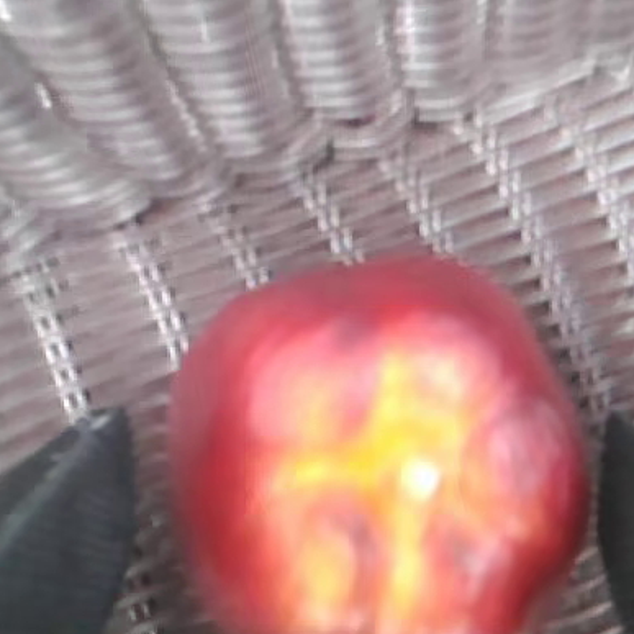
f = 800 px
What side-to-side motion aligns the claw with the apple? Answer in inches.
0.2 in left
